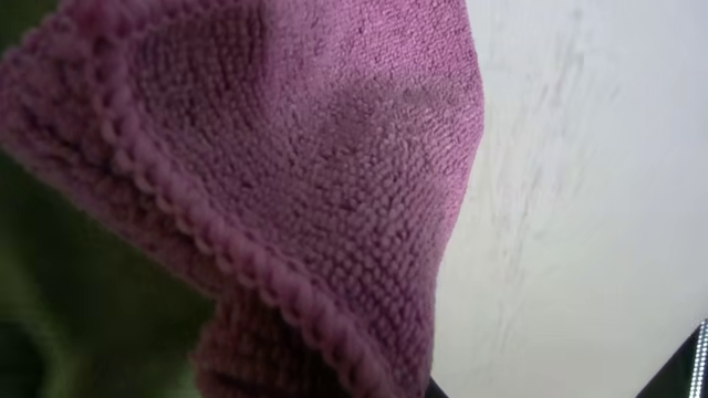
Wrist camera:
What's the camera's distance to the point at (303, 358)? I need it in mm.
64 millimeters.
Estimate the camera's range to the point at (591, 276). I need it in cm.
43.7 centimeters.
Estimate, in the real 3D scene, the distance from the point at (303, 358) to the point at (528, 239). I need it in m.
0.425 meters.
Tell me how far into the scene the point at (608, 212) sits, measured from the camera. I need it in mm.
377 millimeters.
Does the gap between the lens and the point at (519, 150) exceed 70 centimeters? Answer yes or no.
No.
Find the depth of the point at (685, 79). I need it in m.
0.287 meters.
